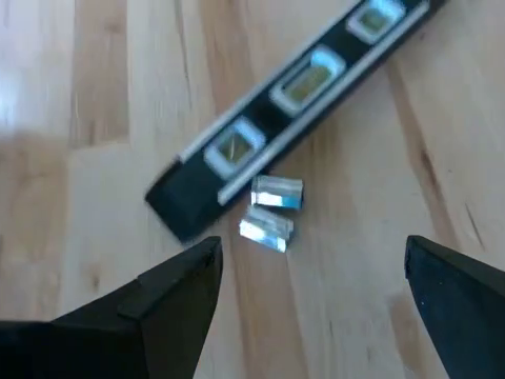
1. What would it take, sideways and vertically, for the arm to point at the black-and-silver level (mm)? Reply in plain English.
17 mm left and 30 mm up.
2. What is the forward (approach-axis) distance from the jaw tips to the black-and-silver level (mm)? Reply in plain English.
Estimated 100 mm.
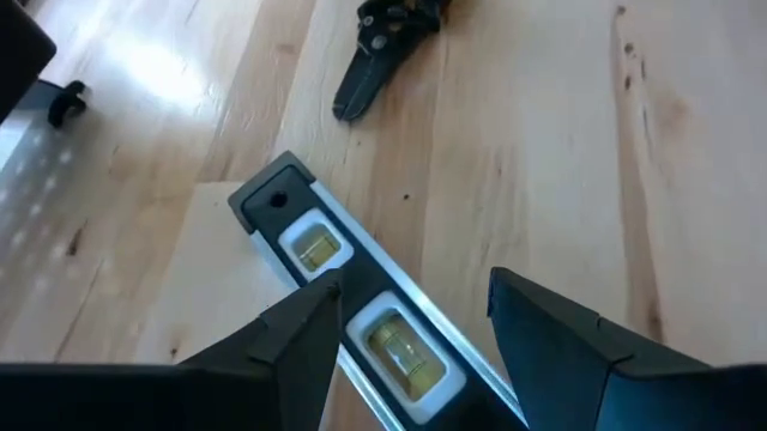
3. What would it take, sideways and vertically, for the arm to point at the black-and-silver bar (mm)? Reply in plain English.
6 mm right and 49 mm down.
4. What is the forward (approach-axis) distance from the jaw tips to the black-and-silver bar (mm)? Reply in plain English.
Estimated 14 mm.
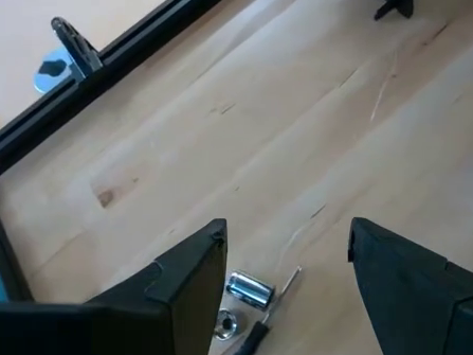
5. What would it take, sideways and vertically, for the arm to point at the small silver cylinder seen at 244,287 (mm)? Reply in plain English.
21 mm left and 80 mm down.
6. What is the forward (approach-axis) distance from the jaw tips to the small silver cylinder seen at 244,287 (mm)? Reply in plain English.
Estimated 75 mm.
